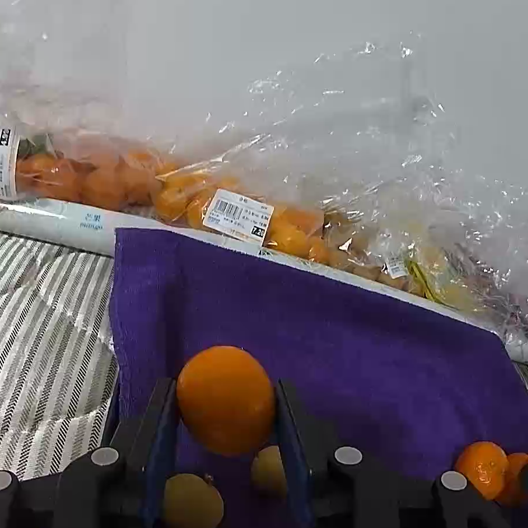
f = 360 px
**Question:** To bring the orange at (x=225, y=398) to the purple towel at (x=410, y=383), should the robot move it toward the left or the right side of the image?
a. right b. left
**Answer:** a

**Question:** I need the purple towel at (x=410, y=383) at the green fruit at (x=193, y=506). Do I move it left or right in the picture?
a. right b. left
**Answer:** b

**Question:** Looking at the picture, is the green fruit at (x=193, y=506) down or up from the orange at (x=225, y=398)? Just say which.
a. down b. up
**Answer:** a

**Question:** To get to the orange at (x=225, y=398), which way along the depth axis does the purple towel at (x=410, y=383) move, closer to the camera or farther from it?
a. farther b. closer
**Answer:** b

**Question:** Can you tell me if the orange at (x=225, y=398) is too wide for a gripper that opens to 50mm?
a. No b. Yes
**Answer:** a

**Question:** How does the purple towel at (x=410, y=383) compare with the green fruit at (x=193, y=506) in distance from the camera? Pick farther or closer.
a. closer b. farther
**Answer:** b

